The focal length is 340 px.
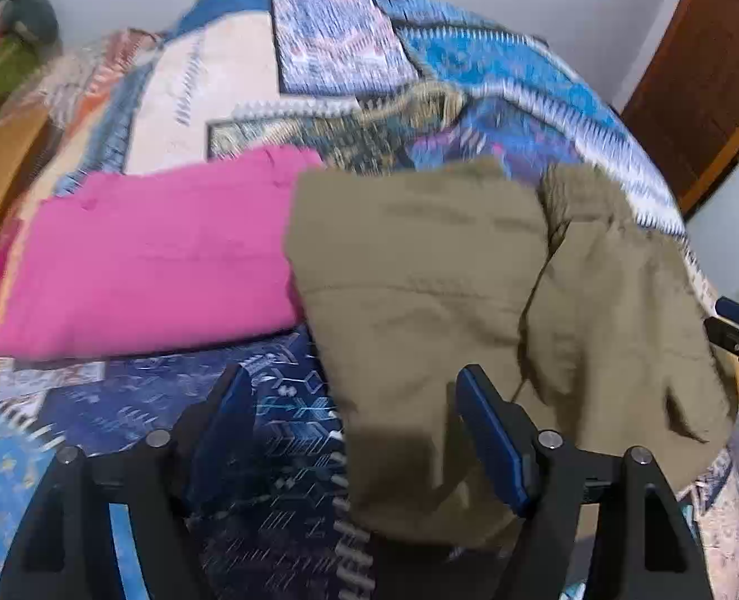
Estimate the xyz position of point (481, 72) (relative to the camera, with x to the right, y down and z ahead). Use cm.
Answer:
(13.2, -25.6, 31.6)

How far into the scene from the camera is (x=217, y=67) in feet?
0.974

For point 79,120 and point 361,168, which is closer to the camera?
point 361,168

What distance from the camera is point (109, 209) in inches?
7.42

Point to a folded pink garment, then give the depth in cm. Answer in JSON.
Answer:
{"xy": [151, 257], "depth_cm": 17.4}

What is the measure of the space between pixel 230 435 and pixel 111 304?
12.7 cm

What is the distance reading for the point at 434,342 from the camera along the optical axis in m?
0.132

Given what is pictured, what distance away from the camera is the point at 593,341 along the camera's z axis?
0.392 ft

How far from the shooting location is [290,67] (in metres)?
0.315

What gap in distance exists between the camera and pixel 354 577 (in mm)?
97

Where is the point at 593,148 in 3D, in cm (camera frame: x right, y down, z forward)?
(22.7, -14.7, 26.6)

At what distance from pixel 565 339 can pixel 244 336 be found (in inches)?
5.92

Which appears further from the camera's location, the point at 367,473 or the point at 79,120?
the point at 79,120

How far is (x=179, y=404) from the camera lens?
13.8 centimetres

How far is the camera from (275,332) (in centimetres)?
17.2

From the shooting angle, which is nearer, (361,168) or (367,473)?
(367,473)

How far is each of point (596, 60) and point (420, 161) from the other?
2.070 meters

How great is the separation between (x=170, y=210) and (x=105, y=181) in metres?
0.086
